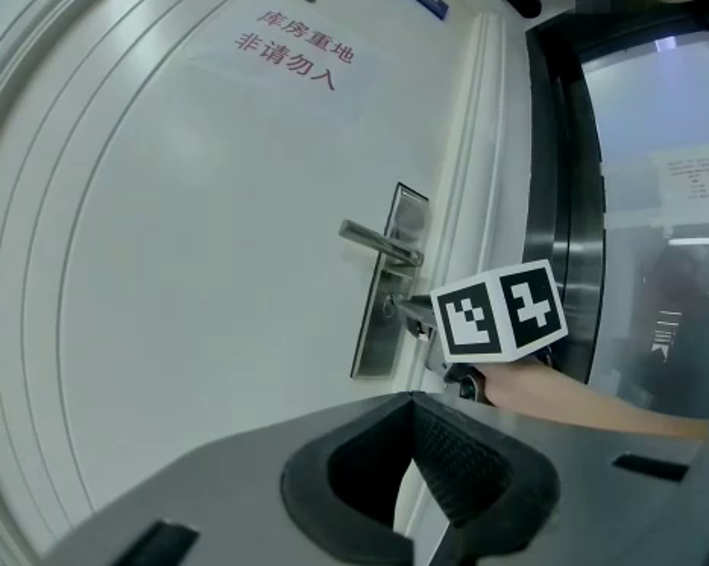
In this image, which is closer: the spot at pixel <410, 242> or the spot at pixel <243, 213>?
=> the spot at pixel <243, 213>
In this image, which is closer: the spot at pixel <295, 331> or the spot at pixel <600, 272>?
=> the spot at pixel <295, 331>
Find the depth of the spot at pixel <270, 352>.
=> about 306 millimeters
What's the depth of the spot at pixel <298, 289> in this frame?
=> about 319 millimeters
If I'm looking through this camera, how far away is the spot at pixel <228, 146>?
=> about 278 millimeters
